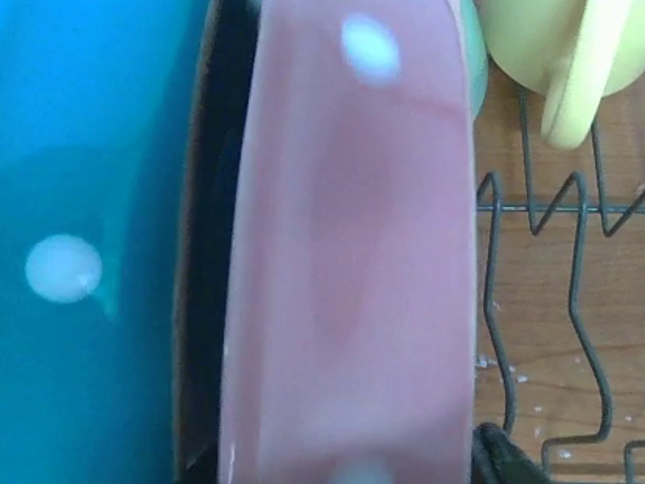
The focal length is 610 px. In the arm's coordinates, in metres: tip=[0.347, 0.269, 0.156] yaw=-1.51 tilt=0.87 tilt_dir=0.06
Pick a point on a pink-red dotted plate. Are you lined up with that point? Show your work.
Pink-red dotted plate: at (345, 257)
Spot straight below the gripper: (369, 445)
Gap right in the picture: about -0.003 m
Gap up in the picture: about 0.018 m
Picture right, in the arm's axes = (cos(yaw), sin(yaw)) = (cos(-1.51), sin(-1.51)) = (0.061, -0.998)
Picture up, in the arm's axes = (-sin(yaw), cos(yaw)) = (0.998, 0.061)
Move = gap right * picture right + gap up * picture up = -0.003 * (0.061, -0.998) + 0.018 * (0.998, 0.061) = (0.018, 0.004) m
New position = tip + move = (0.347, 0.269) + (0.018, 0.004) = (0.365, 0.273) m
Distance to move = sqrt(0.018^2 + 0.004^2) = 0.018 m
Lined up (within 0.02 m)? 0.018 < 0.02, so yes
